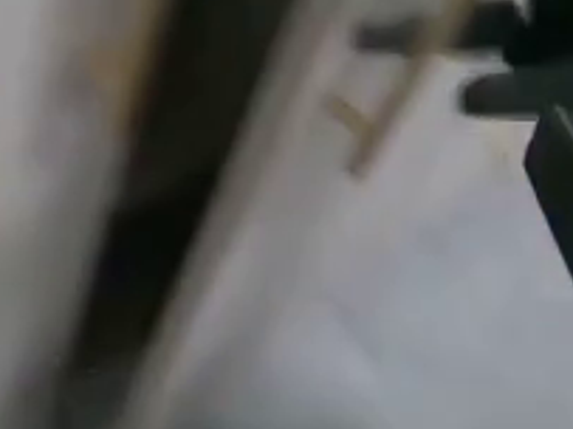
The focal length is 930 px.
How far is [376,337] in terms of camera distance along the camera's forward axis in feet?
3.60

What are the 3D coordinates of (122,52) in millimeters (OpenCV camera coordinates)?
(-73, -73, 400)

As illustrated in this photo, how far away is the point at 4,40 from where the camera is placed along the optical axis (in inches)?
13.61

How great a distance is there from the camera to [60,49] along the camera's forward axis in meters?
0.38

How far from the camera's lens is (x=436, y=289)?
117.2 centimetres

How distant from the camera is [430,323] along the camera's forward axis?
1143mm

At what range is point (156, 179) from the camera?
0.56 meters

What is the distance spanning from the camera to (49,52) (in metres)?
0.37

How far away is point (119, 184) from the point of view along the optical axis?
52.9 cm

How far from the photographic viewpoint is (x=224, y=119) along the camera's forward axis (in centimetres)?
56.1
